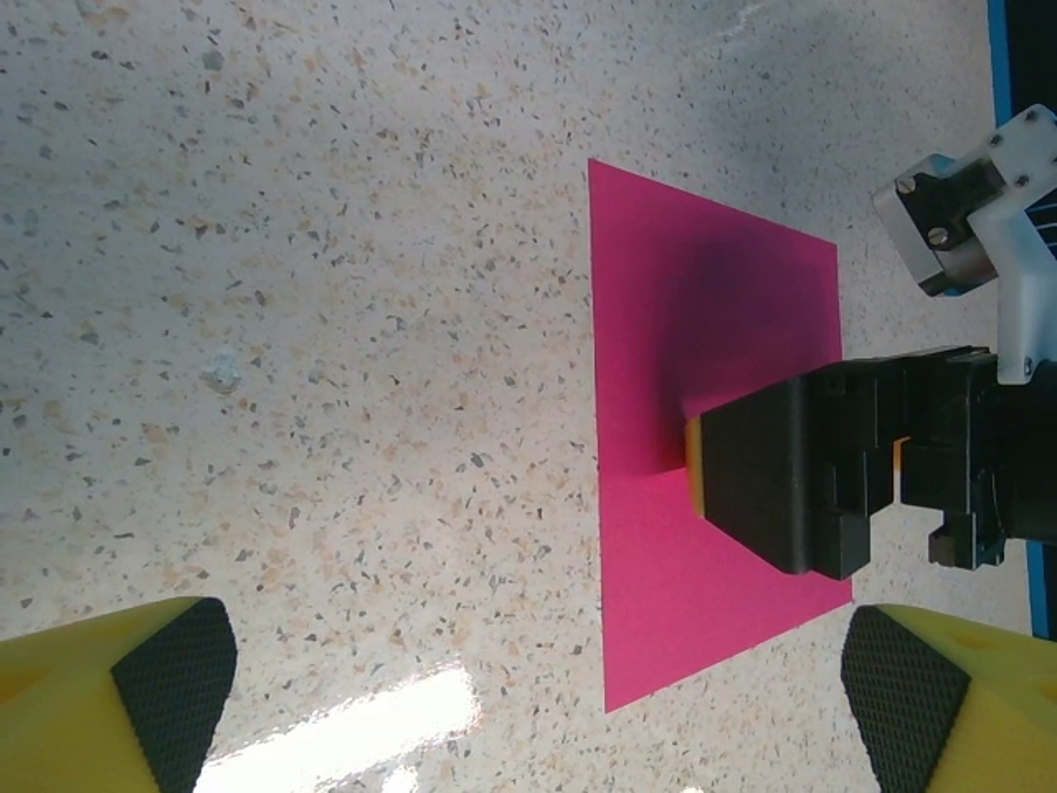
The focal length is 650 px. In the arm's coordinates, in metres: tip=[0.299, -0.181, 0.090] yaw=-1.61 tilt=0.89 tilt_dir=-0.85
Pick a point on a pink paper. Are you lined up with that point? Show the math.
Pink paper: pixel (714, 296)
Going straight down, the gripper lands at: (313, 561)
Gap right in the image ≈ 0.167 m
Gap up in the image ≈ 0.092 m
Image right, in the arm's axes = (cos(yaw), sin(yaw)) = (cos(-1.61), sin(-1.61)) = (-0.039, -0.999)
Image up, in the arm's axes = (-sin(yaw), cos(yaw)) = (0.999, -0.039)
Move = gap right * image right + gap up * image up = 0.167 * (-0.039, -0.999) + 0.092 * (0.999, -0.039) = (0.085, -0.170) m
New position = tip + move = (0.299, -0.181) + (0.085, -0.170) = (0.384, -0.351) m
Distance to move = sqrt(0.085^2 + (-0.170)^2) = 0.190 m
Lined up (within 0.02 m)? 0.190 >= 0.02, so no
